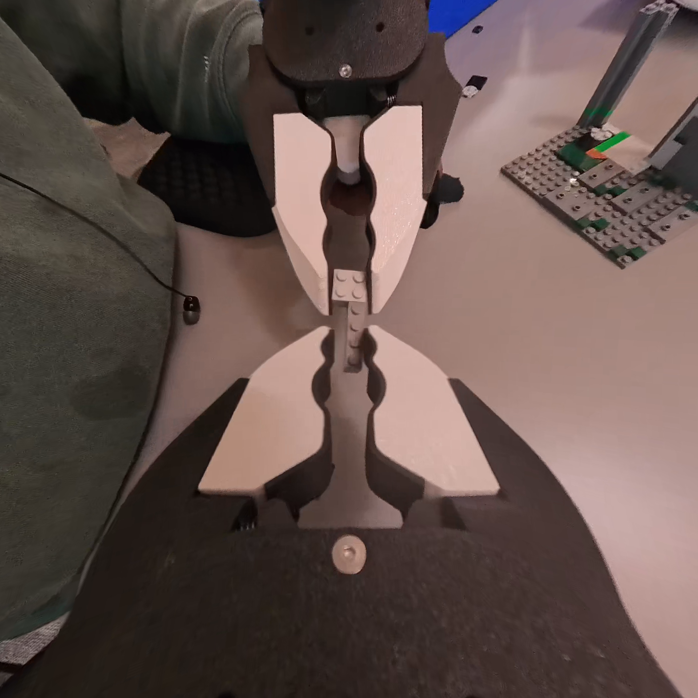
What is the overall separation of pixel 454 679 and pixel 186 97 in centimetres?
38.0

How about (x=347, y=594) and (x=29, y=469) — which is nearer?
(x=347, y=594)

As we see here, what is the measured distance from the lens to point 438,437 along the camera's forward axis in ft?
0.247

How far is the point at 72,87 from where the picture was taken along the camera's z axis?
25.7cm

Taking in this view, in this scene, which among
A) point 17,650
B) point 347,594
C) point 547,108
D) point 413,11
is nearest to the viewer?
point 347,594

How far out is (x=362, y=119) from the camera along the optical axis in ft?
0.488

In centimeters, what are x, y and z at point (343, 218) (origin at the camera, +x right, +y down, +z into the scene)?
(-0.5, -11.8, 26.4)

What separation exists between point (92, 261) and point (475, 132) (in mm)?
331

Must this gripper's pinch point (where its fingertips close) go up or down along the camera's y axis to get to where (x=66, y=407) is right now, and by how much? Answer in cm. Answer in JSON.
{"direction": "down", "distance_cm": 4.1}

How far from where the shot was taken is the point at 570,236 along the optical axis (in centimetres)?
22.5

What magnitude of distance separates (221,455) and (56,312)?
157mm

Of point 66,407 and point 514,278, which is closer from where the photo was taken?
point 66,407

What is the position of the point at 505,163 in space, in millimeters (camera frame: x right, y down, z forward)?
(140, -165, 261)

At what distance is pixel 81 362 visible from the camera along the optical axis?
0.541 feet

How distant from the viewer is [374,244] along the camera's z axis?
0.440ft

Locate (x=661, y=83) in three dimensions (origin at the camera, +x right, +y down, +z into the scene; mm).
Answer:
(285, -243, 268)

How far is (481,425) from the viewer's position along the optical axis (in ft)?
0.258

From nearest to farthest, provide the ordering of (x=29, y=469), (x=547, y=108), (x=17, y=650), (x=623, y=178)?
(x=29, y=469) < (x=17, y=650) < (x=623, y=178) < (x=547, y=108)

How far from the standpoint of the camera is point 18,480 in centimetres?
14.4

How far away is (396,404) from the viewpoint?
3.35 inches

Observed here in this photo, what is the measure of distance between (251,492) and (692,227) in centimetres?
33.2

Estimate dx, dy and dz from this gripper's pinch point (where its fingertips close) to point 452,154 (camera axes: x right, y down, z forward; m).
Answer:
(0.097, -0.173, 0.129)

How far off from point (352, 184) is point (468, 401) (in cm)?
15.1

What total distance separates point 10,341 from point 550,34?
1.751ft

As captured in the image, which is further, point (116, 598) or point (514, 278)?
point (514, 278)

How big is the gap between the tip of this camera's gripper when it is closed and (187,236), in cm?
23.2

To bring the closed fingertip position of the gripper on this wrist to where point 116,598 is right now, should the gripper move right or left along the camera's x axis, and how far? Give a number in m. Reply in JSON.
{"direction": "left", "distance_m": 0.038}
